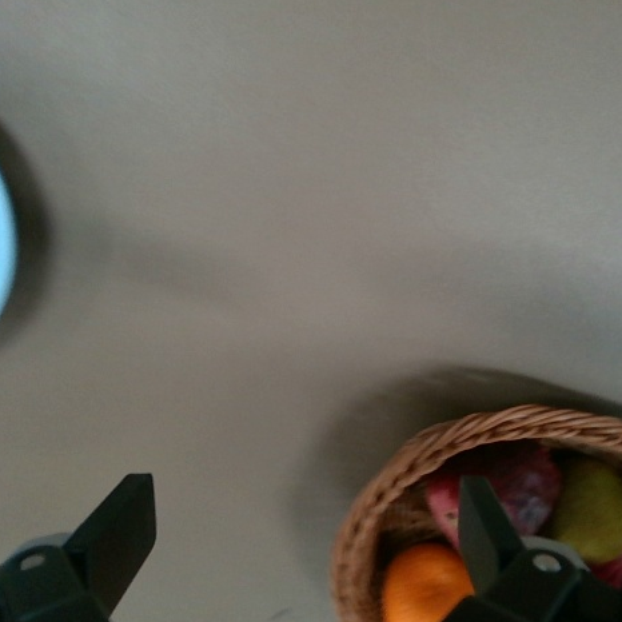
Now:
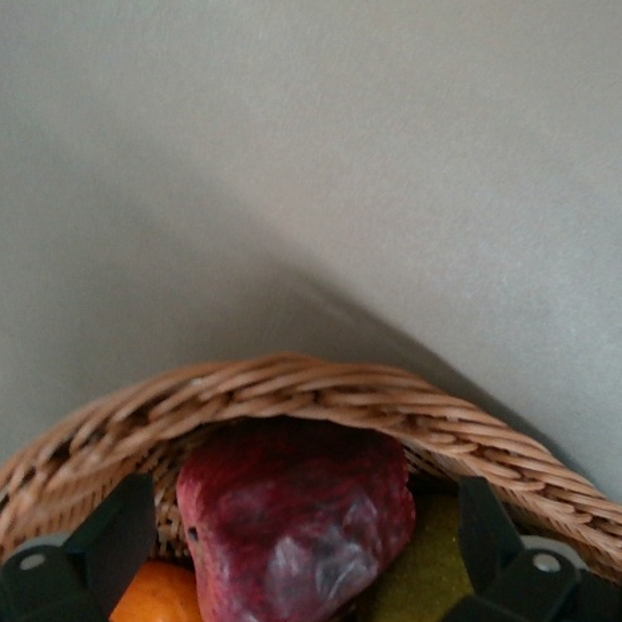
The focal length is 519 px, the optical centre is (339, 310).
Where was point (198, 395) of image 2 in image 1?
[436, 448]
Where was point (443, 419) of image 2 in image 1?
[558, 422]
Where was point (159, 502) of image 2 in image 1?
[409, 512]
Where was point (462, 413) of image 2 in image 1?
[567, 416]
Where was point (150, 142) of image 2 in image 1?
[351, 323]
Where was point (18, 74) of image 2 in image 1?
[278, 315]
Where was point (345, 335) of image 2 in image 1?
[483, 386]
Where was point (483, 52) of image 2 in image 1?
[511, 217]
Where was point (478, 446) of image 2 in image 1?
[580, 429]
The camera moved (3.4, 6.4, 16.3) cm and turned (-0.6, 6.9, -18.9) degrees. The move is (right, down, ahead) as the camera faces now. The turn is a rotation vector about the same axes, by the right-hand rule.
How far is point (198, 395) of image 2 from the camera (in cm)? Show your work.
Same point in image 1: (436, 448)
Lens distortion: small
With the camera's turn undone = (436, 448) rotated by (0.6, -6.9, 18.9) degrees = (325, 454)
Shift in x = 325 − 198 = 127 px
Pixels from centre = 325 − 339 = -14 px
Depth = (focal length × move right − pixels from centre × move ahead) / shift = (519 × 3.4 − (-14) × 16.3) / 127 = (1764.6 − (-228.2)) / 127 = 1992.8 / 127 = 15.7 cm
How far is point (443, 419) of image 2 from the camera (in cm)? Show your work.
Same point in image 1: (558, 422)
Lens distortion: small
With the camera's turn undone = (558, 422) rotated by (0.6, -6.9, 18.9) degrees = (444, 465)
Shift in y = 465 − 419 = 46 px
Pixels from centre = 465 − 310 = 155 px
Depth = (focal length × move down − pixels from centre × move ahead) / shift = (519 × 6.4 − 155 × 16.3) / 46 = (3321.6 − 2526.5) / 46 = 795.1 / 46 = 17.3 cm
